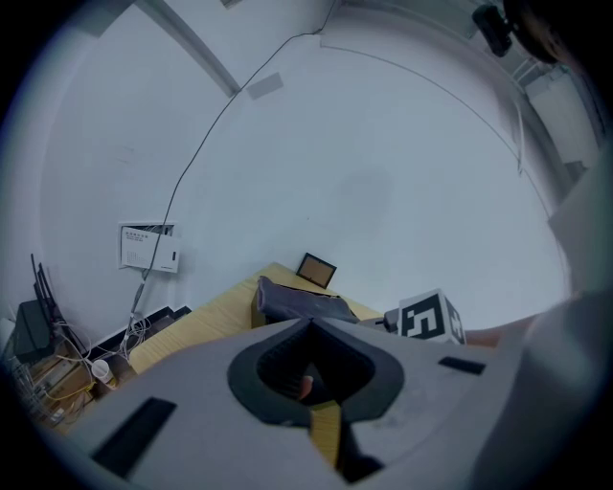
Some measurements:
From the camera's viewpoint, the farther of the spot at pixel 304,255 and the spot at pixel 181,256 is the spot at pixel 181,256.
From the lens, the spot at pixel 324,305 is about 33.2 cm away.
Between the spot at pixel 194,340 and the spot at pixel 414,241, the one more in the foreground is the spot at pixel 194,340.
